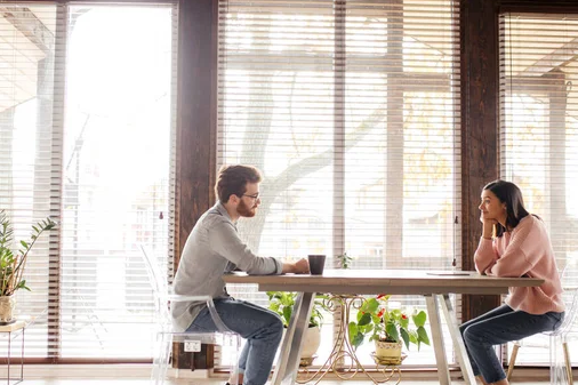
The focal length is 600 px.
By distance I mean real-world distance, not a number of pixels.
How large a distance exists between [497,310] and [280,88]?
6.53 ft

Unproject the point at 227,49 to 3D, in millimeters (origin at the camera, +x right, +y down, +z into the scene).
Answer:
(-410, -958, 4077)

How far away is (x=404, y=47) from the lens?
4164 millimetres

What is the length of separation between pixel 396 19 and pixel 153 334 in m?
2.68

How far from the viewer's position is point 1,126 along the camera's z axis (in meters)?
4.03

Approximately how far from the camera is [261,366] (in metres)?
2.79

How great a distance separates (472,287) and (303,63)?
210cm

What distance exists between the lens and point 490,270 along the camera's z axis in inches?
118

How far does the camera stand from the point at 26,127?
4.04 metres

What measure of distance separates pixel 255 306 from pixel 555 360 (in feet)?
4.98

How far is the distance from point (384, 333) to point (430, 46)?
1.97 meters

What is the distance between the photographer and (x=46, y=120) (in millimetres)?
4051

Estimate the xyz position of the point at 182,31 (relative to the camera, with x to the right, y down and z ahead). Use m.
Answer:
(-0.72, -1.08, 4.07)

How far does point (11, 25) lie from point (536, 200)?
374cm

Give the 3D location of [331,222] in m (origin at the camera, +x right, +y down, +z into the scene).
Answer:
(0.29, 0.20, 4.06)

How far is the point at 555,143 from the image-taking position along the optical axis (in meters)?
4.17

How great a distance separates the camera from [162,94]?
4.12 meters

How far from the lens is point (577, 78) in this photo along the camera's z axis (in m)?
4.23
